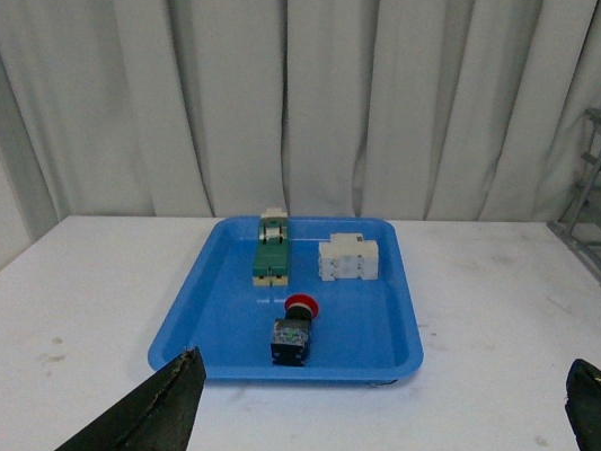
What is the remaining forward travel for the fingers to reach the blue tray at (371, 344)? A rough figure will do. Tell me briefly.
Approx. 31 centimeters.
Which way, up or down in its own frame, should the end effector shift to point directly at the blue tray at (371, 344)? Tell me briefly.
The gripper should go down.
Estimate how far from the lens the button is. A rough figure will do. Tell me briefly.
46 centimeters.
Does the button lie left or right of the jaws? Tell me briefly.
From what I can see, left.
